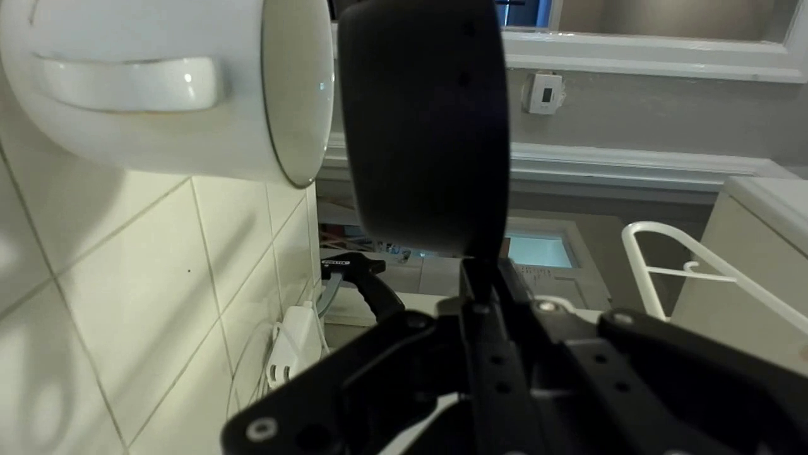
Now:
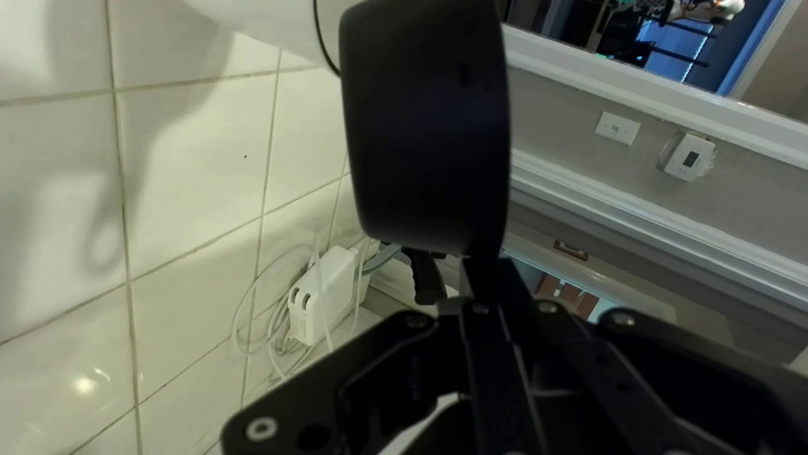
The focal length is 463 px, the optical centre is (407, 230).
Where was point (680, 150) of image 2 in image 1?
[536, 90]
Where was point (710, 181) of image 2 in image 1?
[568, 108]
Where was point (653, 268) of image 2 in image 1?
[549, 198]
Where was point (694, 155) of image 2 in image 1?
[549, 91]
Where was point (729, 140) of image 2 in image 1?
[570, 69]
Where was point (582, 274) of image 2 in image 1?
hidden
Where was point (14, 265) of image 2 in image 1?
out of view
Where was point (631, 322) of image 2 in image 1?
on the gripper
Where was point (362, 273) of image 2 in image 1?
[319, 317]
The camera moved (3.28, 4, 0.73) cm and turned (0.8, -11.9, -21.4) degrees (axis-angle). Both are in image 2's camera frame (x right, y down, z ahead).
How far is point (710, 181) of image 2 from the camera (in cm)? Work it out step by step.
Same point in image 1: (568, 108)
Lens distortion: small
Without the rotation = (568, 108) rotated by (-0.8, 11.9, 21.4) degrees = (721, 195)
Shift in y = 195 − 181 = 14 px
Pixels from centre = 195 − 230 = -35 px
Depth = (focal length × move down − pixels from centre × move ahead) / shift = (463 × 4 − (-35) × 0.73) / 14 = (1852 − (-25.55)) / 14 = 1877.55 / 14 = 134.1 cm
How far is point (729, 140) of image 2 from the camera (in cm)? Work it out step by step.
Same point in image 1: (570, 69)
Lens distortion: small
Without the rotation = (570, 69) rotated by (-0.8, 11.9, 21.4) degrees = (740, 155)
Shift in y = 155 − 140 = 15 px
Pixels from centre = 155 − 230 = -75 px
Depth = (focal length × move down − pixels from centre × move ahead) / shift = (463 × 4 − (-75) × 0.73) / 15 = (1852 − (-54.75)) / 15 = 1906.75 / 15 = 127.1 cm
